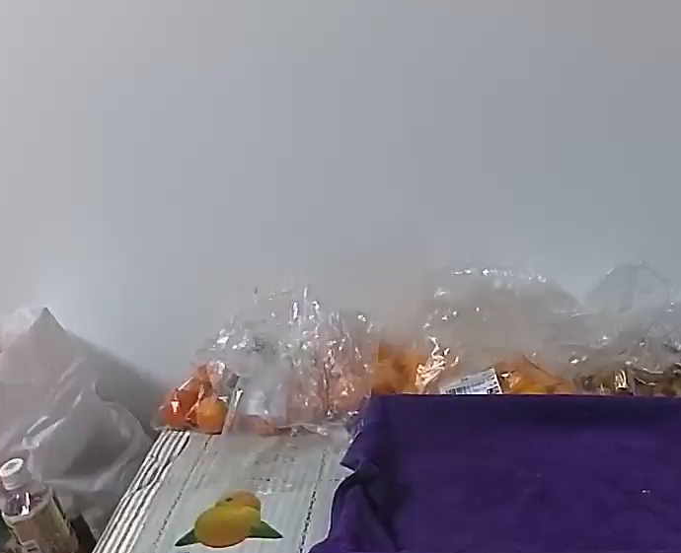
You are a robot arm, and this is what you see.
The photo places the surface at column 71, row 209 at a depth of 698 millimetres.
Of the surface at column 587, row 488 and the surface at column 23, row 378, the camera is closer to the surface at column 587, row 488.
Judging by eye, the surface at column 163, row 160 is 663 millimetres from the camera.
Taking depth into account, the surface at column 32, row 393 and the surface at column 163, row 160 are 284 millimetres apart.
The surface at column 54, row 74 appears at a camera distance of 650 millimetres.
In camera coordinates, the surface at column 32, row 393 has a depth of 581 millimetres.
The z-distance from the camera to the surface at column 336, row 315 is 608 millimetres.
